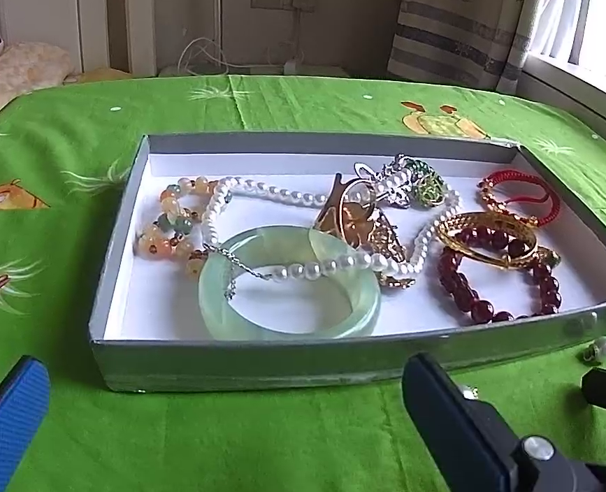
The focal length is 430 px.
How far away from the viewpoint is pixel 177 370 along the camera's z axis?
0.470ft

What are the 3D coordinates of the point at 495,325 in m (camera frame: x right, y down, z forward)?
(0.079, 0.032, 0.161)

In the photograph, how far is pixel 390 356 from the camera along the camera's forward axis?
0.515 feet

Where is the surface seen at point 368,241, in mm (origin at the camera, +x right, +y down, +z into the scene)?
(35, -2, 230)

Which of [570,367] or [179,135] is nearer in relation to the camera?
[570,367]

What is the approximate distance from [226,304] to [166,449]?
0.061m

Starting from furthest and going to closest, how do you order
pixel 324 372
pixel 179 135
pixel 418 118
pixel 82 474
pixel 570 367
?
pixel 418 118 > pixel 179 135 > pixel 570 367 > pixel 324 372 > pixel 82 474

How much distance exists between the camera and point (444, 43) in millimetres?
856

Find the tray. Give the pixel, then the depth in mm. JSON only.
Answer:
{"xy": [298, 365], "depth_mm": 151}

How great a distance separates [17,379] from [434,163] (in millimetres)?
298

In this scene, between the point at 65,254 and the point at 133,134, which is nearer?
the point at 65,254

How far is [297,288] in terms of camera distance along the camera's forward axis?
0.204 metres

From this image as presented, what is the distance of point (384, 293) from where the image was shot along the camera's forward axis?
21.0cm

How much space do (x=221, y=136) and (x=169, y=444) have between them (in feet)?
0.646

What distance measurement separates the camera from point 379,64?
1.212m

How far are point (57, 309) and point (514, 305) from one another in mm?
232

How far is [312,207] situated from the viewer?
0.263m

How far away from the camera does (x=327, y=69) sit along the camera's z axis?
1.140 m
